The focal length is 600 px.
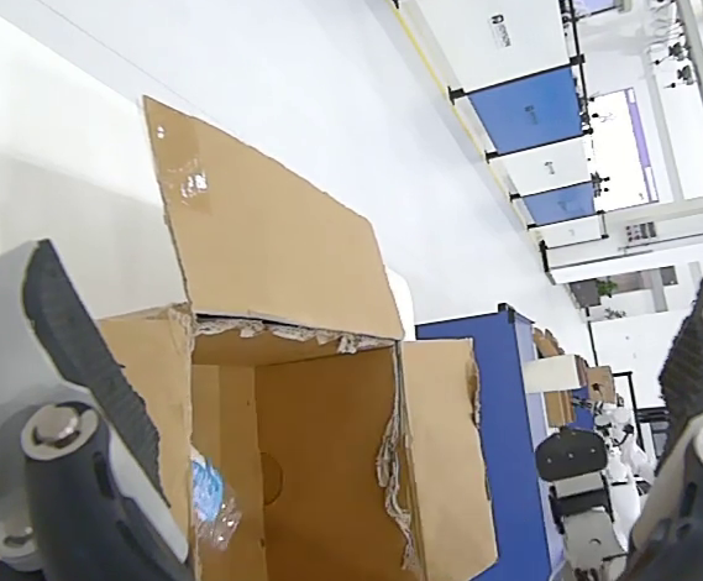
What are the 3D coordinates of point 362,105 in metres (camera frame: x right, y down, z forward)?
(0.056, -0.922, 2.923)

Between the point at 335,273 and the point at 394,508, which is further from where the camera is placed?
the point at 394,508

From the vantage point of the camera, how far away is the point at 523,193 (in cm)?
604.6

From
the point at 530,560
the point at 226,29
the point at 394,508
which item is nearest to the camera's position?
the point at 394,508

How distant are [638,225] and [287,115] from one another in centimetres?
527.0

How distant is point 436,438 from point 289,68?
6.652 feet

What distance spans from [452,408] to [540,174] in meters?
5.620

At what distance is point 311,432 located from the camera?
1.947 ft

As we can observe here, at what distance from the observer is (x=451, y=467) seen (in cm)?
59.3

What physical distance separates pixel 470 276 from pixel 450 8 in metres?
1.863

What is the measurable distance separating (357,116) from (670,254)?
15.080 feet

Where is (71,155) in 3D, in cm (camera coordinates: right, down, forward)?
(-20.5, -9.9, 44.2)

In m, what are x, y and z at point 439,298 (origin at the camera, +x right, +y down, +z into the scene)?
(0.528, 0.048, 3.536)

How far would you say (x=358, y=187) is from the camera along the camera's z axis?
2.739 meters

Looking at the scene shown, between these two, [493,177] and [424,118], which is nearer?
[424,118]

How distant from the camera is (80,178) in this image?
447 mm

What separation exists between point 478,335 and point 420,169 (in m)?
2.406

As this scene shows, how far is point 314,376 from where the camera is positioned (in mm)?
603

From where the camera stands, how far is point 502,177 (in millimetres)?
5802

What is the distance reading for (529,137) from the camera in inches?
206.44

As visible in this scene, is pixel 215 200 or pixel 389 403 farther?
pixel 389 403

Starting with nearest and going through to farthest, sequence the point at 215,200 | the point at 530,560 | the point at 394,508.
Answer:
the point at 215,200, the point at 394,508, the point at 530,560

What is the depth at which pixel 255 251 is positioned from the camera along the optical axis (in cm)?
34.3
